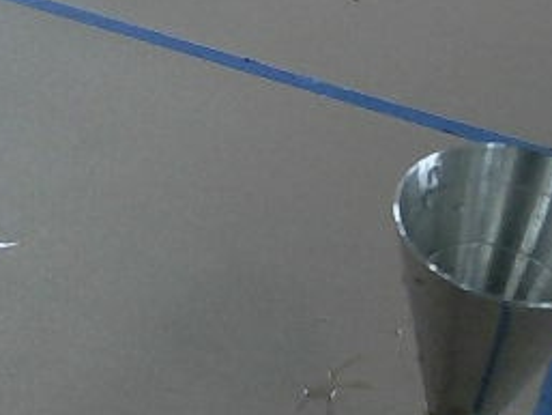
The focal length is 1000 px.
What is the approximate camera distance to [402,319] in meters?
0.33

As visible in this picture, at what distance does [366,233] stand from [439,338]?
0.17 meters

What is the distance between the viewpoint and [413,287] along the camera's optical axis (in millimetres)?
195

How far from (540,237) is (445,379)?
0.119ft

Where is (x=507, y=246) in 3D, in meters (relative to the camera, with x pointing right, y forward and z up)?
(0.050, 0.215, -0.008)

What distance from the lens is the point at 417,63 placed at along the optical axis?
459 millimetres

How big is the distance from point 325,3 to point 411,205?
1.018ft

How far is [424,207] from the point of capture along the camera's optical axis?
20.8cm

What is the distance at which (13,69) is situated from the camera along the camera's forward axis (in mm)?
433

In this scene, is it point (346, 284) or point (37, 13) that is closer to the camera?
point (346, 284)

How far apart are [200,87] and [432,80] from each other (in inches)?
4.07

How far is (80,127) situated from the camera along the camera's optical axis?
404mm

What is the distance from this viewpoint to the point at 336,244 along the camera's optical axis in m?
0.36

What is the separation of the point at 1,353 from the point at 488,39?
282mm

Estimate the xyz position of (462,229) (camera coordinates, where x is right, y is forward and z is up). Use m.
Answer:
(0.040, 0.214, -0.005)

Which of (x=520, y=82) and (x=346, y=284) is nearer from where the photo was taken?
(x=346, y=284)

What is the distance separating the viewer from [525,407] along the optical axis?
0.31m

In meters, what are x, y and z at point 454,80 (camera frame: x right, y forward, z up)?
(0.080, 0.450, 0.056)

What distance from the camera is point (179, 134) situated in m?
0.41

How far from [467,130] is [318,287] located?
0.12m
